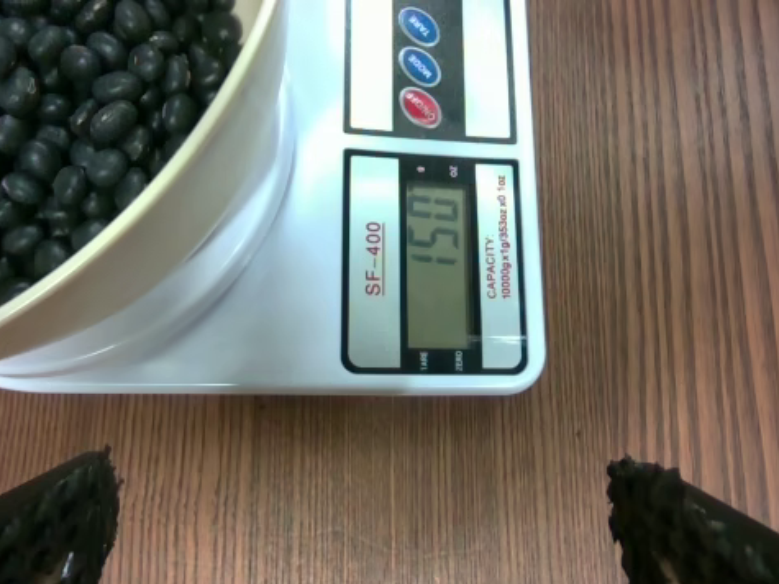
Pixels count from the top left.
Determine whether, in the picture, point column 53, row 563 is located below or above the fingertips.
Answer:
In the picture, point column 53, row 563 is below the fingertips.
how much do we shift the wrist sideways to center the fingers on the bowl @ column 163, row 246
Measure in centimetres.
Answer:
That's 3.4 cm left.
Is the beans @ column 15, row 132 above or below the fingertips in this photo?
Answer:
In the photo, the beans @ column 15, row 132 is above the fingertips.
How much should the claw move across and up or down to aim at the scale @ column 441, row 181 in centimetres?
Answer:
Move 2.1 cm right and 3.2 cm up.
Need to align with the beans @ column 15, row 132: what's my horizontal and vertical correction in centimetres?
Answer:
8.3 cm left and 5.3 cm up should do it.
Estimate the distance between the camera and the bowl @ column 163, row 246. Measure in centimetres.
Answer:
8.7 cm or so.
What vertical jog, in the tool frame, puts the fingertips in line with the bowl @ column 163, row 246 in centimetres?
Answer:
Shift 4.1 cm up to line up.
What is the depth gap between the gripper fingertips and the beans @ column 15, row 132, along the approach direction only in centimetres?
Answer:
5.5 cm along the approach axis.
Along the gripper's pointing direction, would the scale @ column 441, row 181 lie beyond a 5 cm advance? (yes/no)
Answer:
yes
